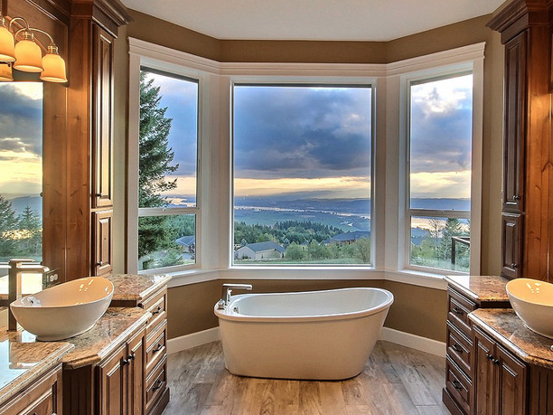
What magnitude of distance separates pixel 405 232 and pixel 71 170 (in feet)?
9.48

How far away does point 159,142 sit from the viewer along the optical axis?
387 cm

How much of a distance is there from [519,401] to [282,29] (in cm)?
329

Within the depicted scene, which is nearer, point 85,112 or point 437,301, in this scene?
point 85,112

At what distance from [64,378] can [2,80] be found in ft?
4.50

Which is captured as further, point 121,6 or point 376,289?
point 376,289

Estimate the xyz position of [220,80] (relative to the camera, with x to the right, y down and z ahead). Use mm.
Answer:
(-534, -1225, 4153)

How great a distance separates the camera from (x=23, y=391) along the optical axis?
1.46m

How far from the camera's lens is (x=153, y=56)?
12.0 feet

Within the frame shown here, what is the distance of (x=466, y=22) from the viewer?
11.4ft

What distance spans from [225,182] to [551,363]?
3.11 metres

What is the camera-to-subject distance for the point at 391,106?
4034 millimetres

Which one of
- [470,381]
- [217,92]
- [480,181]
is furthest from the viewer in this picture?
[217,92]

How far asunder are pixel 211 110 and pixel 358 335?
2.41 m

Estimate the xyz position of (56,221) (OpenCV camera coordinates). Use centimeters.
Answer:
(-126, 8, 259)

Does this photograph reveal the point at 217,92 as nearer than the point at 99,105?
No

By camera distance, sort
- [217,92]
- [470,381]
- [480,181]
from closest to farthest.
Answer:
[470,381] < [480,181] < [217,92]

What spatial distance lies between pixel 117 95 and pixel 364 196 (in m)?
2.39

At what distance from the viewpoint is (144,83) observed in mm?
3747

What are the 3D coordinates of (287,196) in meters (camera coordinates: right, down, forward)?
(0.12, -0.11, 4.31)

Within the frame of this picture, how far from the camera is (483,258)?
3.49m

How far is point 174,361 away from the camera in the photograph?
378 cm

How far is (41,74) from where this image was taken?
88.3 inches
